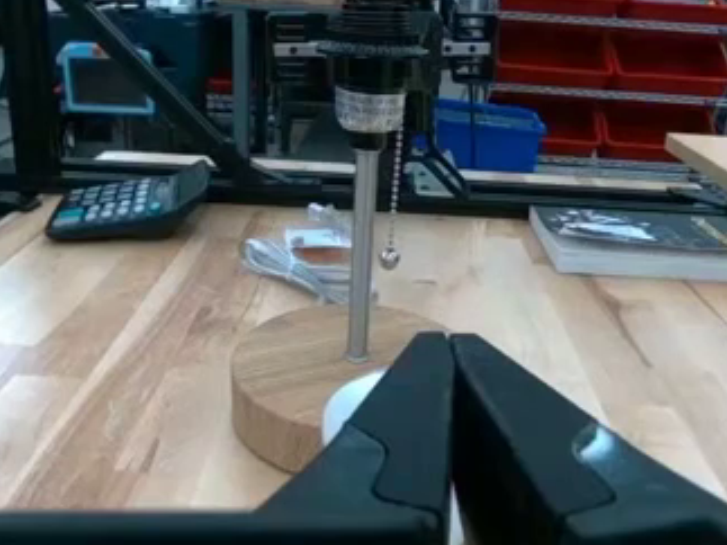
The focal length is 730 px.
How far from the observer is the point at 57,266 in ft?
1.936

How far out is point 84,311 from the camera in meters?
0.523

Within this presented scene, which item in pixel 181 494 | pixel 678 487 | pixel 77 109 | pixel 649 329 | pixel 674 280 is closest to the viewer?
pixel 678 487

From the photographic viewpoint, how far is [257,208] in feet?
2.442

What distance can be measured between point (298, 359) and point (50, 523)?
378mm

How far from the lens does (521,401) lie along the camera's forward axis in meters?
0.081

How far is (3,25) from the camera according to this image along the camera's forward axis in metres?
0.684

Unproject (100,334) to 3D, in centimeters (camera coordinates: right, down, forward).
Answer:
(-17.6, 4.1, 49.3)

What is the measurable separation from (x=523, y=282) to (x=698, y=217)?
254 millimetres

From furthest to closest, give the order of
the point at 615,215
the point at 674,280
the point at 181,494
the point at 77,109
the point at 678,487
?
the point at 77,109
the point at 615,215
the point at 674,280
the point at 181,494
the point at 678,487

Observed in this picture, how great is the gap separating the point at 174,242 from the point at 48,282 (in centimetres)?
12.0

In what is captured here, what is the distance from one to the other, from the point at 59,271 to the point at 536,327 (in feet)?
1.231

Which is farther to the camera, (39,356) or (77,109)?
(77,109)

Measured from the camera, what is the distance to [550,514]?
0.207 ft

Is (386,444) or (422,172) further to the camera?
(422,172)

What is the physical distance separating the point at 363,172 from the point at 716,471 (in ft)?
0.805

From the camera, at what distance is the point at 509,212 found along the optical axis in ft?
2.455

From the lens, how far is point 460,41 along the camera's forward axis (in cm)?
66.2

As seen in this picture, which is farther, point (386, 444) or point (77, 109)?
point (77, 109)

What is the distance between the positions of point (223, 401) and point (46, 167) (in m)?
0.443

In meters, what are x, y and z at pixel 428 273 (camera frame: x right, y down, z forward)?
(0.055, 0.000, 0.612)

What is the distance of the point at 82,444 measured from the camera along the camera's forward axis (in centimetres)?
38.5

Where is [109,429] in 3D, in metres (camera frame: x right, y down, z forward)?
(-0.137, 0.084, 0.400)
